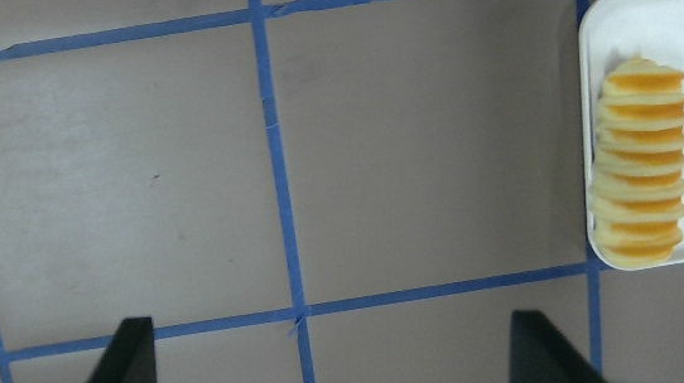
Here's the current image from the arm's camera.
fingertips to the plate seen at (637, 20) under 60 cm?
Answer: yep
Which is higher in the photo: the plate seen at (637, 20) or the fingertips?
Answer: the plate seen at (637, 20)
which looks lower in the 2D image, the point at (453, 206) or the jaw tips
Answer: the jaw tips
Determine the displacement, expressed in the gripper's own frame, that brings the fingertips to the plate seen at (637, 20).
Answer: right 24.4 cm, up 10.1 cm, forward 28.2 cm
